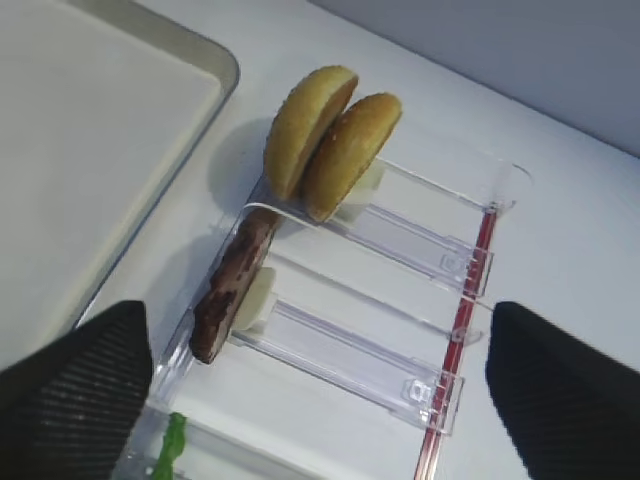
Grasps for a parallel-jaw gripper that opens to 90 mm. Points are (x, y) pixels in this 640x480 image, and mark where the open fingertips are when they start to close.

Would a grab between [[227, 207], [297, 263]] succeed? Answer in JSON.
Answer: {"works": true}

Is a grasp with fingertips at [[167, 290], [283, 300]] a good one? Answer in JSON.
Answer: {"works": true}

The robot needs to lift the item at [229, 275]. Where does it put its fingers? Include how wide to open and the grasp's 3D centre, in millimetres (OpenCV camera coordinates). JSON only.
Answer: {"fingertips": [[197, 229], [263, 355]], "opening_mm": 78, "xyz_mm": [-50, 35, 261]}

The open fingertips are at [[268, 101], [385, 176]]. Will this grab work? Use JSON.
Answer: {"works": true}

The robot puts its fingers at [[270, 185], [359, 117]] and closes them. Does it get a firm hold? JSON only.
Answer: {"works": false, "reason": "finger_hits_object"}

